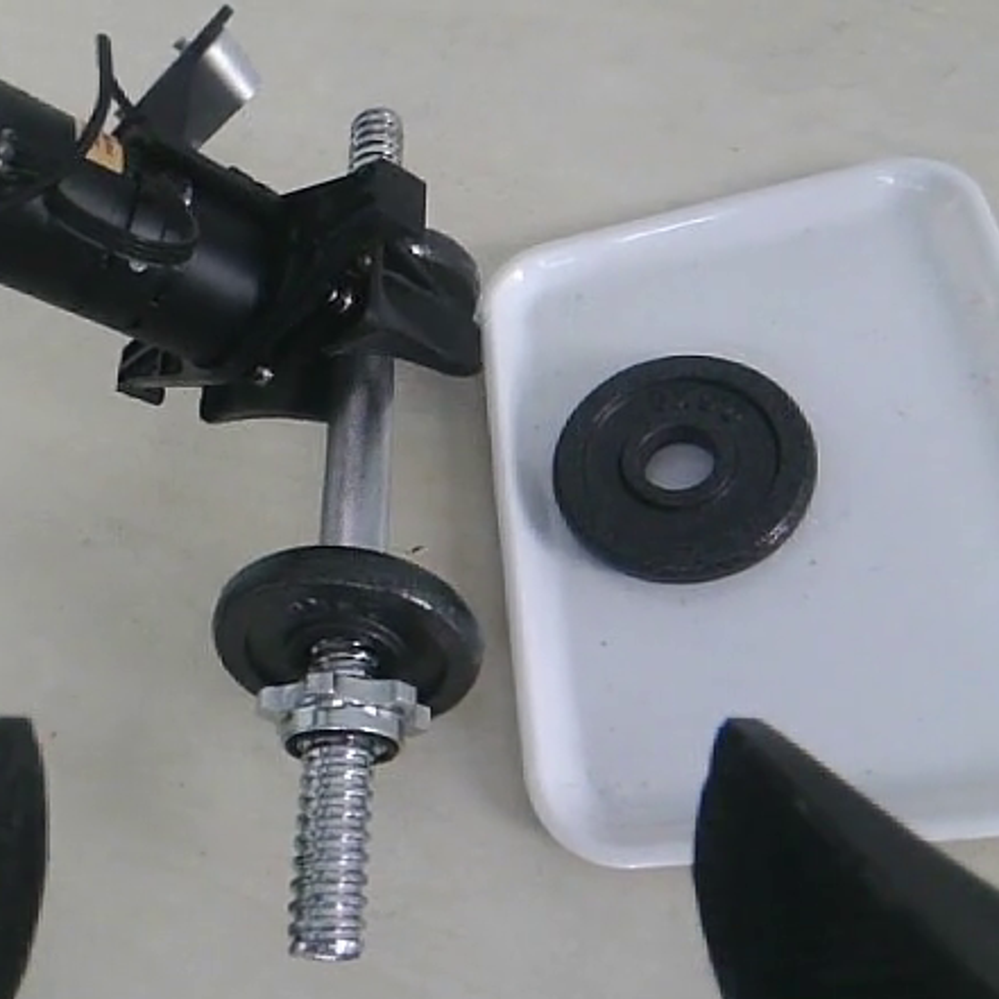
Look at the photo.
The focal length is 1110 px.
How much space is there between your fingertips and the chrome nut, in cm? approx. 17 centimeters
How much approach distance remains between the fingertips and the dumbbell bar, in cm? approx. 22 centimeters
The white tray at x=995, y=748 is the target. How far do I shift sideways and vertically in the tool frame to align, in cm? right 19 centimeters, down 12 centimeters
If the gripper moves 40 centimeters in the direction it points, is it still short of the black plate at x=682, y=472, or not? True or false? false
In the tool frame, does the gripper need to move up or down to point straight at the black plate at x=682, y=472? down
